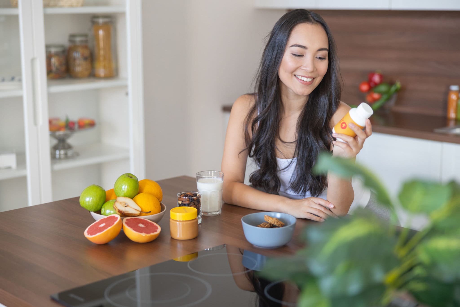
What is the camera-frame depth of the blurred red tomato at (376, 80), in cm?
318.9
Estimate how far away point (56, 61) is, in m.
2.504
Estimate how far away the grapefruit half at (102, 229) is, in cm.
117.1
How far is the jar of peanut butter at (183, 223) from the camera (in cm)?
120.9
